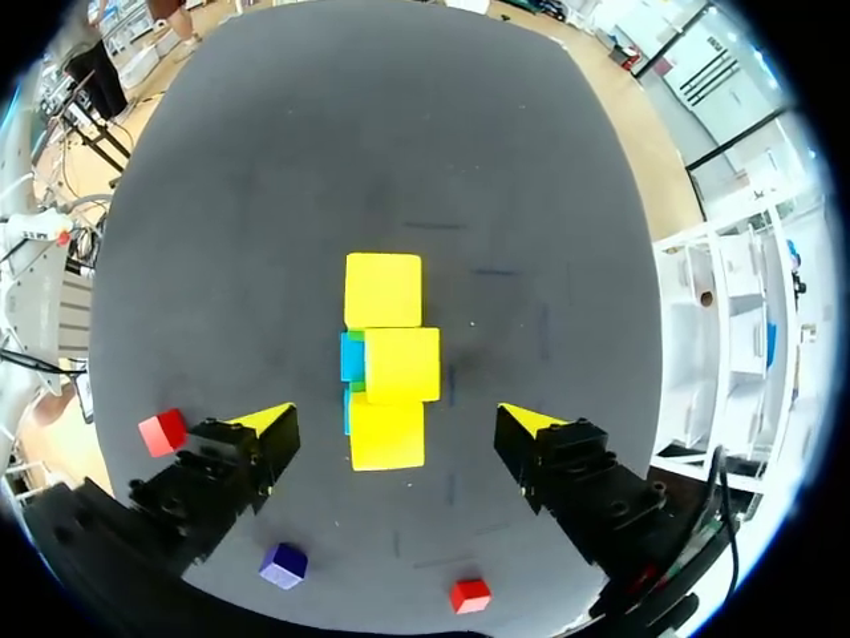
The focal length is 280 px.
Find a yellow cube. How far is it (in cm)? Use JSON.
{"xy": [381, 282], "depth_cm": 11.3}
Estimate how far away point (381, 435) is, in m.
0.106
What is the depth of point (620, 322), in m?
0.234
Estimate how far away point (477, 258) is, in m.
0.216
